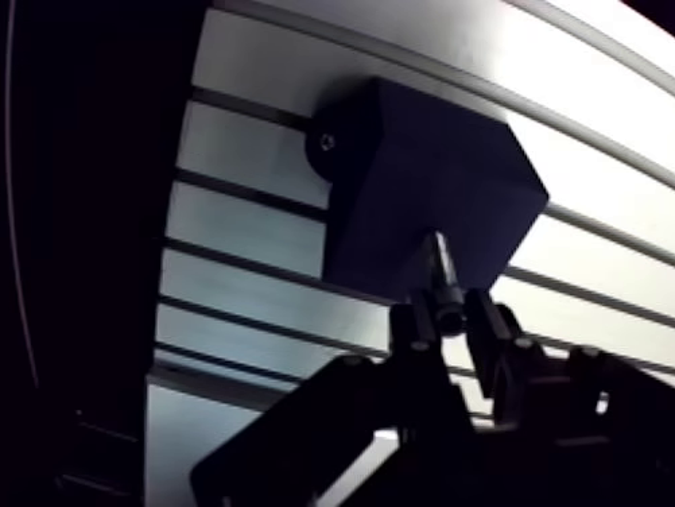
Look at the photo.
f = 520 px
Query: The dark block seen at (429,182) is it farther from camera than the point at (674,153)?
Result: No
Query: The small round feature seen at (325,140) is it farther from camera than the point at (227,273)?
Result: No
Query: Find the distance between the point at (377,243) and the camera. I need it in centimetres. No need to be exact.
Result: That's 21 centimetres.
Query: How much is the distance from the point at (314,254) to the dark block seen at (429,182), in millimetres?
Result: My estimate is 126 millimetres.
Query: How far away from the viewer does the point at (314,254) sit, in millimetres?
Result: It's roughly 308 millimetres from the lens.
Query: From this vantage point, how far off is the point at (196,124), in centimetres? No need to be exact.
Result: It's 26 centimetres away.
